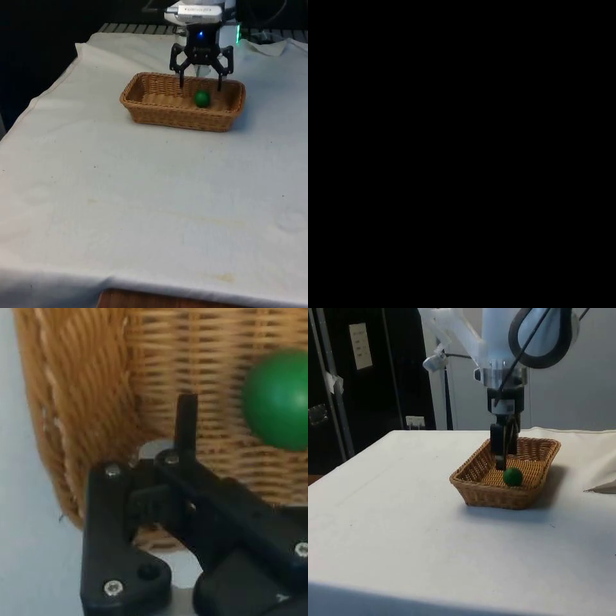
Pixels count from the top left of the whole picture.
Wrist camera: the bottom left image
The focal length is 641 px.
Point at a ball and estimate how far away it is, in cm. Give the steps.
Position in the image: (291, 399)
Endpoints: (285, 449), (296, 349)
Span in pixels = √((296 − 285)² + (449 − 349)²) = 101 px
True span ≈ 4.4 cm
Distance from the camera = focal length × true span / span in pixels = 641 × 4.4 / 101 = 27.9 cm
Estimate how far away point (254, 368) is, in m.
0.28
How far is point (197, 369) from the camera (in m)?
0.30
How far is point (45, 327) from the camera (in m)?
0.23
